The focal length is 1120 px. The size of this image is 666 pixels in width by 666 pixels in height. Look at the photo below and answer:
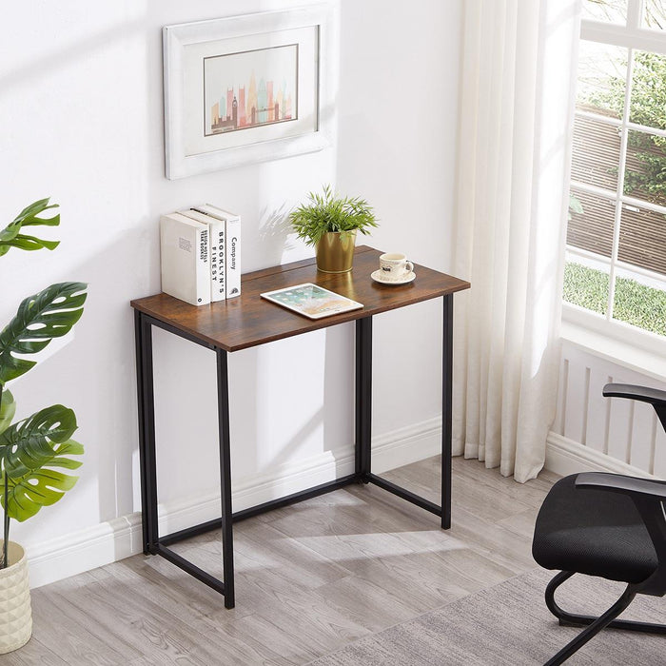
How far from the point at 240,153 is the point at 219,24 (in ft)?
1.30

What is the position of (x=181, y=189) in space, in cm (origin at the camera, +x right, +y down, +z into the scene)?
(-46, -43, 338)

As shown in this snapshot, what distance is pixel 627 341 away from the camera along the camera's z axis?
3.96 metres

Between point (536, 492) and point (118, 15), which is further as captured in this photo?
point (536, 492)

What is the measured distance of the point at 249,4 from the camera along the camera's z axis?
3344 mm

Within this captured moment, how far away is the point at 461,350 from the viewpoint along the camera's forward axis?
4.19m

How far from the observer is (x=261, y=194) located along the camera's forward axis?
3570mm

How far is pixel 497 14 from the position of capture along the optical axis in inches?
148

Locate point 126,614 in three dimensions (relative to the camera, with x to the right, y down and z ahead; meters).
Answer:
(-0.61, 0.83, 3.30)

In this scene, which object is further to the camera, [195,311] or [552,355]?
[552,355]

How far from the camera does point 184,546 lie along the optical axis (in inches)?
144

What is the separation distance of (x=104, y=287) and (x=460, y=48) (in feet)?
5.05

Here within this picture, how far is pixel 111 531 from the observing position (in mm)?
3547

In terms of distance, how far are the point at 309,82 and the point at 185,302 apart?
811 mm

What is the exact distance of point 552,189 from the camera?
3836mm

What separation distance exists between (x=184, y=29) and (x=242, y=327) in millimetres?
862

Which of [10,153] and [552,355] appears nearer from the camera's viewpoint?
[10,153]

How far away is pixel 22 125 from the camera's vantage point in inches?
119

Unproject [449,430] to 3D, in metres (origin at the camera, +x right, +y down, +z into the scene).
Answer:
(0.38, 0.32, 3.71)

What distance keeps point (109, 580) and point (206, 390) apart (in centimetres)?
66

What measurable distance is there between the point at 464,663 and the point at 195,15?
6.47 feet
